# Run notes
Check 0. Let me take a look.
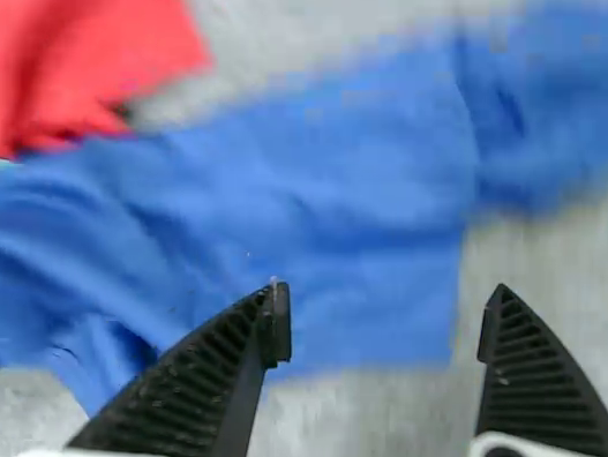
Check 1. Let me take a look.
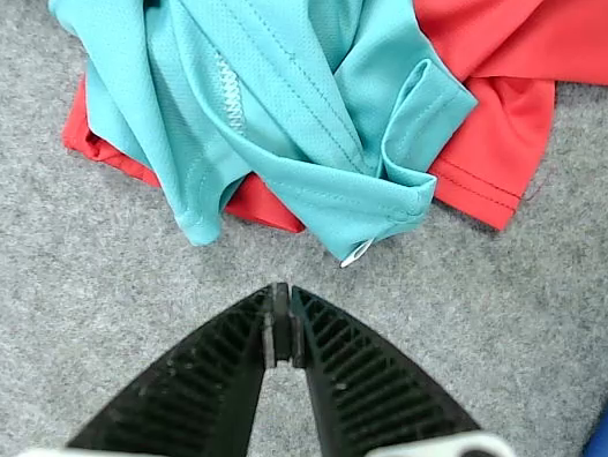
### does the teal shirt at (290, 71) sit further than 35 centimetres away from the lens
No.

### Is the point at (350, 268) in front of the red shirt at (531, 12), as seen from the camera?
No.

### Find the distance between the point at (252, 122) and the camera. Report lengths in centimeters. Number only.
18.5

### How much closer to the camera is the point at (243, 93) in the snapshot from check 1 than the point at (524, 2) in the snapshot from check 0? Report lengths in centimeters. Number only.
6.7

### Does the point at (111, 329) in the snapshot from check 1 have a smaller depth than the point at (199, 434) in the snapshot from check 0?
No.

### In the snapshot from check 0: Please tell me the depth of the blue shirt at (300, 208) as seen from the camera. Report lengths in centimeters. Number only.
25.6

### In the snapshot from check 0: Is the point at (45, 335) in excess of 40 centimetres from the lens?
No.

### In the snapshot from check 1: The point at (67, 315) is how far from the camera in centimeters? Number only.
25.3

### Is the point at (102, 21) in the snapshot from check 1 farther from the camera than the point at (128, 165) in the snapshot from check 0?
No.

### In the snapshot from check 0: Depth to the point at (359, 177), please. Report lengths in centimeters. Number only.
25.6

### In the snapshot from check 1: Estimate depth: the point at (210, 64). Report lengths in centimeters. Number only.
17.8

